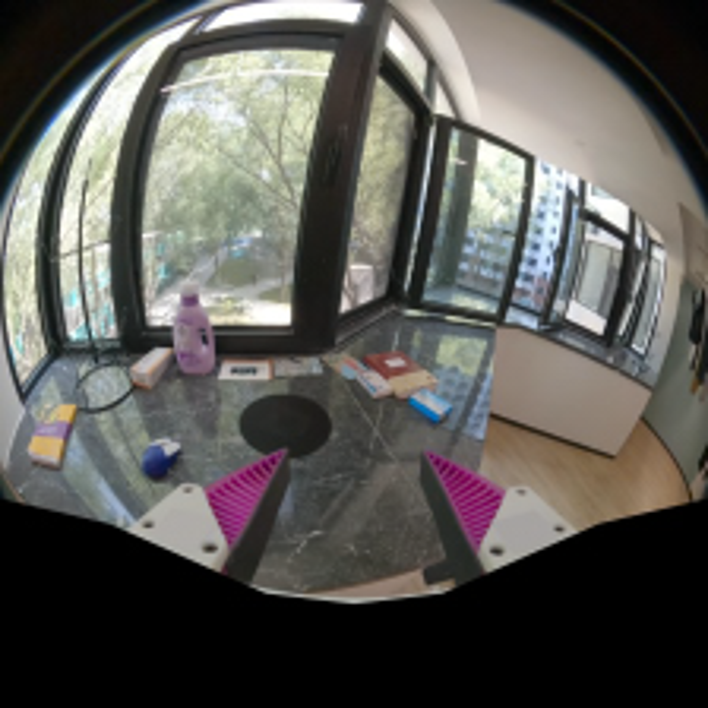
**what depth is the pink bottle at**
66.4 cm

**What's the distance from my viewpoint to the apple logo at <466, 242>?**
This photo doesn't show any apple logo.

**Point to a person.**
The camera can't see the person from here.

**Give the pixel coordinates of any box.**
<150, 368>

